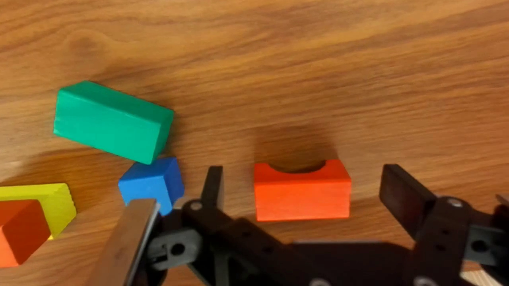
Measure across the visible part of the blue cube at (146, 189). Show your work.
Actual size ≈ 4.1 cm
Edges: (121, 194), (182, 183)
Size in the image = sqrt((182 - 121)^2 + (194 - 183)^2) = 62 px
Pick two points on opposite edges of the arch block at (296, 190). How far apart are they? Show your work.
Actual size ≈ 6.1 cm
Edges: (254, 193), (351, 188)
Size in the image = sqrt((351 - 254)^2 + (193 - 188)^2) = 97 px
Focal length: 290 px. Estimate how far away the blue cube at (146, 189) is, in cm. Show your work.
Depth = focal length * actual size / size in the image = 290 * 4.1 / 62 = 19.2 cm
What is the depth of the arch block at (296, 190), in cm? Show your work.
Depth = focal length * actual size / size in the image = 290 * 6.1 / 97 = 18.2 cm
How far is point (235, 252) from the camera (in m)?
0.089
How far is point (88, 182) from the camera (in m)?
0.219
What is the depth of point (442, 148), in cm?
20.1
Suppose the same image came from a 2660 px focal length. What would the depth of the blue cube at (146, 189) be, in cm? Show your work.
Depth = focal length * actual size / size in the image = 2660 * 4.1 / 62 = 175.9 cm
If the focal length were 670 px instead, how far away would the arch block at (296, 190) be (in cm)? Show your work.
Depth = focal length * actual size / size in the image = 670 * 6.1 / 97 = 42.1 cm
